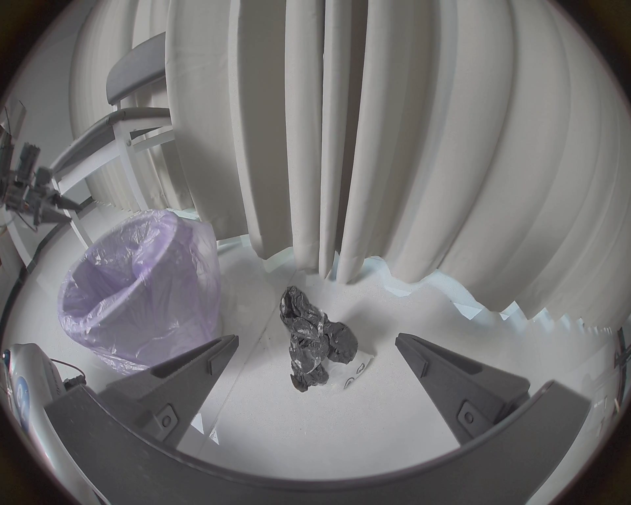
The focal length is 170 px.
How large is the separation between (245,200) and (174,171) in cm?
53.0

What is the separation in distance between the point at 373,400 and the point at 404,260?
0.970ft

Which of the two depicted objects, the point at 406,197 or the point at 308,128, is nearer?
the point at 308,128

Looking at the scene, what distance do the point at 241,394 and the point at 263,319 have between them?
0.157 m

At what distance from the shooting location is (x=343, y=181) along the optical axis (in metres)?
0.267

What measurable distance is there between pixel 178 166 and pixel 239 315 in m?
0.678

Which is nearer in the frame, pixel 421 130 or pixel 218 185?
pixel 421 130

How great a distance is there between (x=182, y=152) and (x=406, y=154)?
507mm

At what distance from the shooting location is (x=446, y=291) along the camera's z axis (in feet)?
1.299

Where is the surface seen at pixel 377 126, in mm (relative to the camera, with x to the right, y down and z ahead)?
(81, -166, 185)

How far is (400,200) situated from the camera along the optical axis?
0.338 m

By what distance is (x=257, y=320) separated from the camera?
1.132 feet

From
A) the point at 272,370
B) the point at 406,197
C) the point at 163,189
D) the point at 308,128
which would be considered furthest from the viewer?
the point at 163,189

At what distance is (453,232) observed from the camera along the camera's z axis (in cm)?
29.4

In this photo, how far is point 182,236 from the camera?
0.621ft

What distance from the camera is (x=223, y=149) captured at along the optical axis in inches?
13.81

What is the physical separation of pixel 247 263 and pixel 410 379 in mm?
473

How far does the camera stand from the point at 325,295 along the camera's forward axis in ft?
1.294

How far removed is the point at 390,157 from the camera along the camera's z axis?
0.770ft

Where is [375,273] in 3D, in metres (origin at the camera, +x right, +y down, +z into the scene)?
(0.163, 0.055, 0.443)

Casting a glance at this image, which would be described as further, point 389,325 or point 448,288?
point 448,288

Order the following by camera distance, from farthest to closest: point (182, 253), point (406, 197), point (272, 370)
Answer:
point (406, 197), point (272, 370), point (182, 253)

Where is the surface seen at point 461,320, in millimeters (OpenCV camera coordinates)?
(369, 168, 330)
